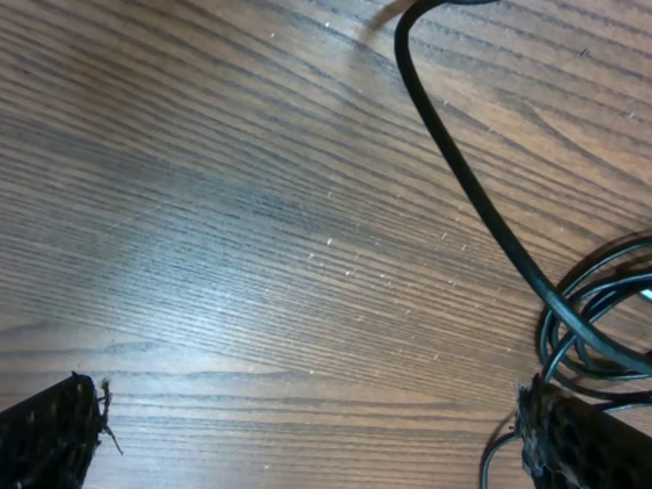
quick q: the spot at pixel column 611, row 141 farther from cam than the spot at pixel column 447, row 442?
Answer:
No.
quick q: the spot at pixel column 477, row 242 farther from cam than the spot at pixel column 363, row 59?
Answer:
Yes.
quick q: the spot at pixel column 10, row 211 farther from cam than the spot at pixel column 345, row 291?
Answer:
No.
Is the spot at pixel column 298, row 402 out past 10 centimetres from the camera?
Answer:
Yes.
